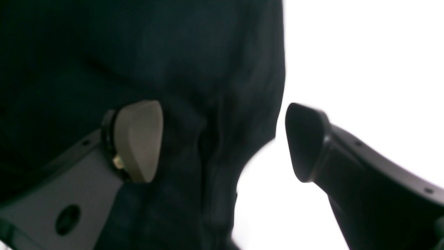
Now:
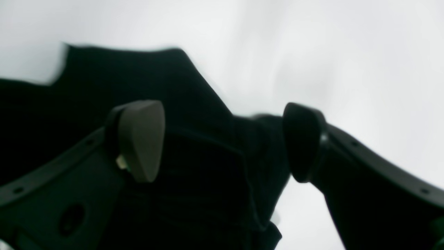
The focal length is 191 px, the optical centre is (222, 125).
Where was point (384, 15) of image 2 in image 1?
[400, 84]
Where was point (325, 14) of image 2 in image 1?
[338, 76]
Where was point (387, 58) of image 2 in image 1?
[399, 130]
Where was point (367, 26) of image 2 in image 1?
[381, 94]
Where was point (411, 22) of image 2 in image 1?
[428, 95]
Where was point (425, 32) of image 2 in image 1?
[441, 107]
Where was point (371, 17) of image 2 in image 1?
[386, 85]
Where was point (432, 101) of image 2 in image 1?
[442, 183]
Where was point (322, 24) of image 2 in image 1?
[334, 86]
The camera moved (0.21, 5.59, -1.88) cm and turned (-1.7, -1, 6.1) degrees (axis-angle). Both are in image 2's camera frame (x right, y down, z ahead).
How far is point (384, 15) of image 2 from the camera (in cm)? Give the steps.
Same point in image 1: (400, 84)
Lens distortion: small
With the camera's turn undone = (400, 84) rotated by (1.7, 1, -6.1) degrees = (402, 58)
Shift in y = 58 - 15 = 43 px
Pixels from centre = 58 - 125 = -67 px
Depth = (focal length * move down - pixels from centre * move ahead) / shift = (191 * 5.59 - (-67) * (-1.88)) / 43 = (1067.69 - 125.96) / 43 = 941.73 / 43 = 21.9 cm
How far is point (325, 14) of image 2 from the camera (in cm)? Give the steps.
Same point in image 1: (338, 76)
Lens distortion: small
With the camera's turn undone = (338, 76) rotated by (1.7, 1, -6.1) degrees = (337, 57)
Shift in y = 57 - 14 = 43 px
Pixels from centre = 57 - 125 = -68 px
Depth = (focal length * move down - pixels from centre * move ahead) / shift = (191 * 5.59 - (-68) * (-1.88)) / 43 = (1067.69 - 127.84) / 43 = 939.85 / 43 = 21.9 cm
